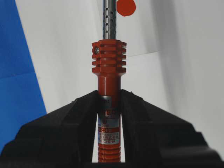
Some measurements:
Operator: quick q: the iron at [109, 105] under 20 cm from the cam? True or false?
Robot: True
Operator: quick q: the spot at pixel [23, 83] under 49 cm from the cam? True or false?
Robot: True
Operator: quick q: the spot at pixel [166, 8] under 10 cm from the cam? True or false?
Robot: False
Operator: quick q: the spot at pixel [84, 34] under 10 cm from the cam? True or false?
Robot: False
Operator: quick q: the spot at pixel [150, 98] under 64 cm from the cam? True or false?
Robot: True
